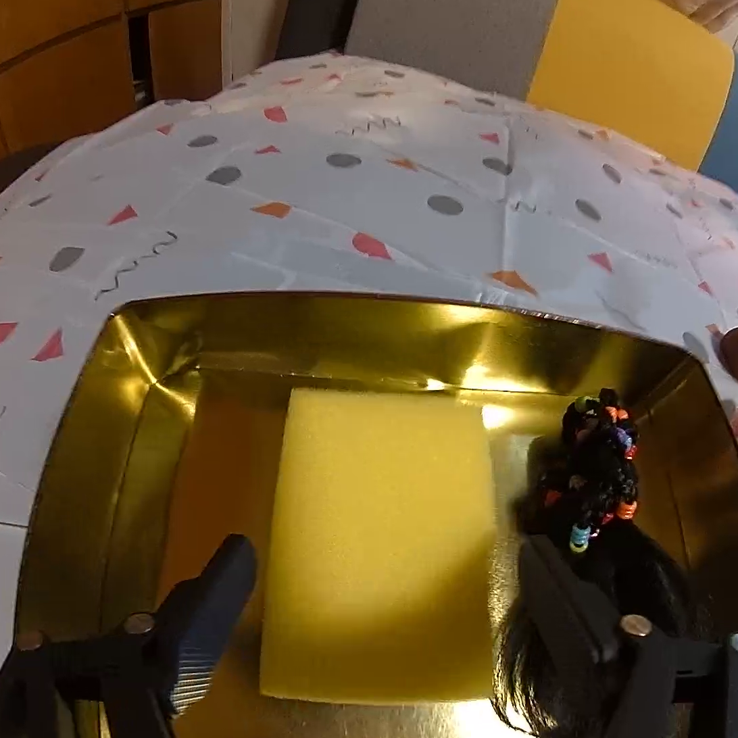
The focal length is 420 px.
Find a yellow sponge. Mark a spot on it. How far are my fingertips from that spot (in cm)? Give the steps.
Where the fingertips would meet: at (385, 533), depth ~ 13.1 cm
Yellow sponge: at (382, 521), depth ~ 12.4 cm
Ahead = object depth - fingertip depth = 12.4 - 13.1 = -0.7 cm
Right of the fingertips ~ -0.1 cm
Down from the fingertips ~ -0.6 cm
Straight-line distance = sqrt(ahead**2 + right**2 + down**2) = sqrt((-0.7)**2 + (-0.1)**2 + (-0.6)**2) = 0.9 cm
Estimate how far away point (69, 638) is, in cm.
10.1
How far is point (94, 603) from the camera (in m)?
0.123
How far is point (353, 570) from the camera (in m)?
0.117
